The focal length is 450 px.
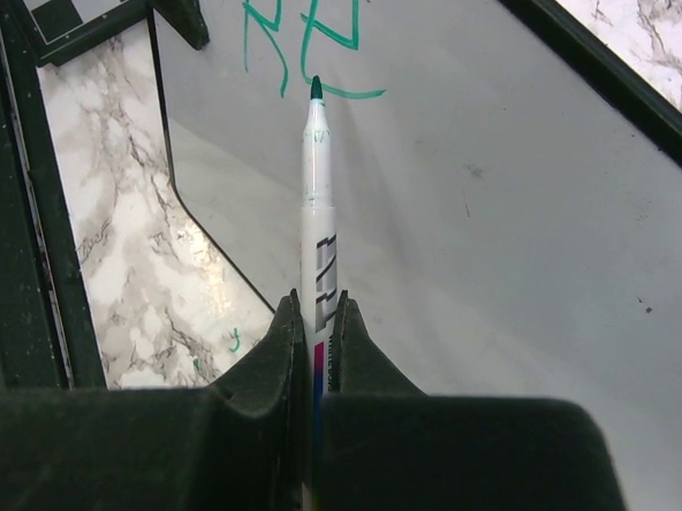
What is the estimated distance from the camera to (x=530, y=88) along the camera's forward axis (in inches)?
4.08

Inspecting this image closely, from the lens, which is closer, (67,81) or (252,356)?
(252,356)

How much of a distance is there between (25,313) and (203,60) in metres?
0.291

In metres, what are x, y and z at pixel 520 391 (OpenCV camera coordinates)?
(0.069, 0.053, 0.174)

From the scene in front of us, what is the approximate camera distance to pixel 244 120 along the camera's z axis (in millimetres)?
210

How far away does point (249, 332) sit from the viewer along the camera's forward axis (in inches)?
14.12

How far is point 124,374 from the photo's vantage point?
359mm

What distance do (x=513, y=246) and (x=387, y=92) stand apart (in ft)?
0.197

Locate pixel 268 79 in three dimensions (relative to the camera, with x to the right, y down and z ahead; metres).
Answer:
(-0.028, -0.069, 0.175)

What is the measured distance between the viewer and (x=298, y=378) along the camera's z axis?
3.32 inches

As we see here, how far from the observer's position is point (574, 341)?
0.137m

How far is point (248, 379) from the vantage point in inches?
3.20

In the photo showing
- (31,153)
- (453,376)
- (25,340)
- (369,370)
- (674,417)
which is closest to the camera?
(369,370)

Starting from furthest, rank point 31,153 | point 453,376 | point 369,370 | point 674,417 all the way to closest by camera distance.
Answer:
1. point 31,153
2. point 453,376
3. point 674,417
4. point 369,370

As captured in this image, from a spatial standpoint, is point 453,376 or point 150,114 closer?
point 453,376

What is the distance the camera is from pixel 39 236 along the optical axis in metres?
0.383

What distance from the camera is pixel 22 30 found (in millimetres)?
380

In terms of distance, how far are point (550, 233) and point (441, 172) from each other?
3.7cm

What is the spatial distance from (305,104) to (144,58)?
300mm

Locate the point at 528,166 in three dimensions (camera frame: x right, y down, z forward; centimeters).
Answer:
(4.8, -2.3, 11.6)

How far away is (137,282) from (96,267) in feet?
0.125

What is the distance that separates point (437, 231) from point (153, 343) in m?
0.284

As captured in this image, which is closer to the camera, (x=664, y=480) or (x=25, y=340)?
(x=664, y=480)
